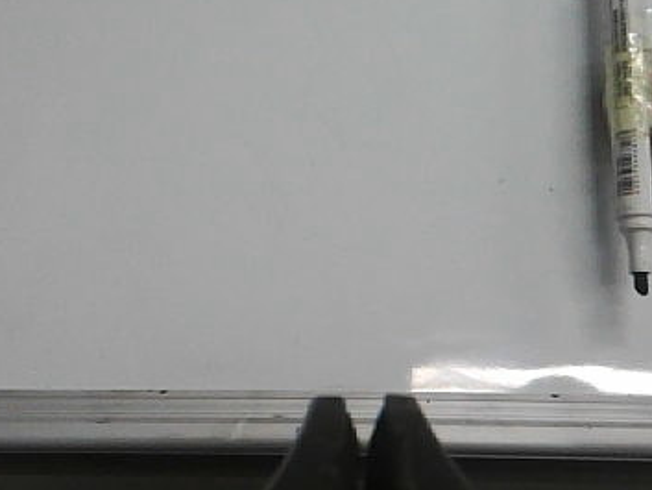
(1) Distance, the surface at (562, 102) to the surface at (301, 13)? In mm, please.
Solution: 106
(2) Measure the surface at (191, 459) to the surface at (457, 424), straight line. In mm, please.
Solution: 93
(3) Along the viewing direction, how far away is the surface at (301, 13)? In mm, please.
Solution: 353
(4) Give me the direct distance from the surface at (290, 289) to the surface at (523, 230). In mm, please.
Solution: 88
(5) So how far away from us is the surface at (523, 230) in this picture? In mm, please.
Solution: 333
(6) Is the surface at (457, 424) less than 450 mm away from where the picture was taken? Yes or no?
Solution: yes
